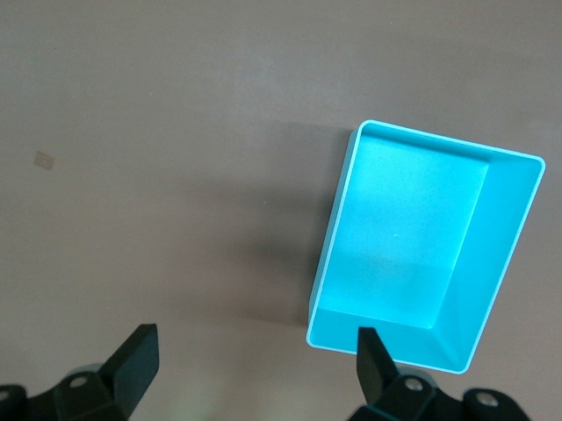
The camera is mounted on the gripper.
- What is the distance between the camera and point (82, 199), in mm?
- About 539 mm from the camera.
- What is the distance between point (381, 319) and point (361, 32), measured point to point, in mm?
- Close to 453 mm.
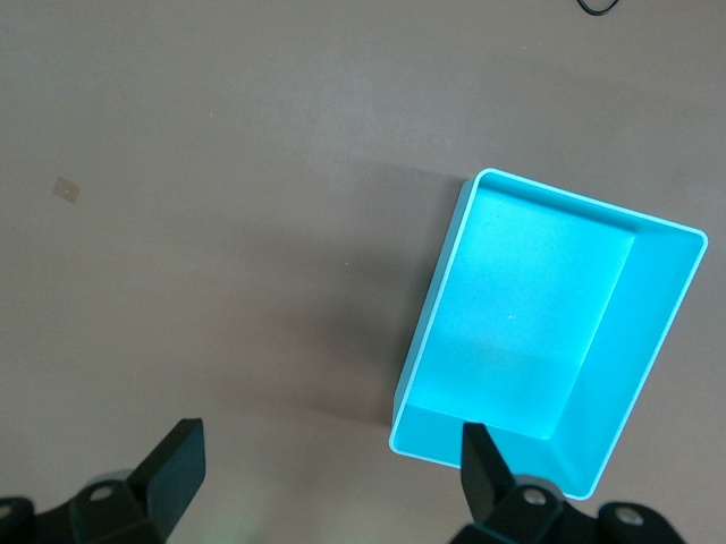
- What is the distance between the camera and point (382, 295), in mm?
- About 547 mm from the camera.
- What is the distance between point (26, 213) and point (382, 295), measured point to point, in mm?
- Close to 449 mm.
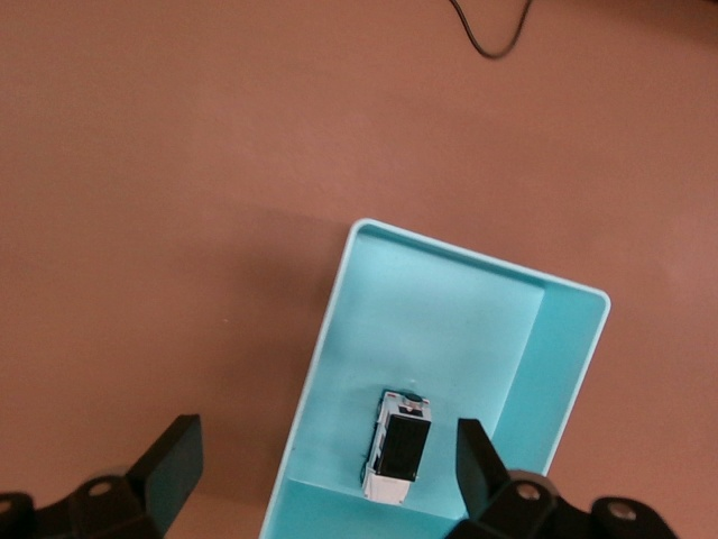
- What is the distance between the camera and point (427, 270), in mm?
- About 467 mm from the camera.
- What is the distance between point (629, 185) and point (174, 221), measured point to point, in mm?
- Close to 489 mm.
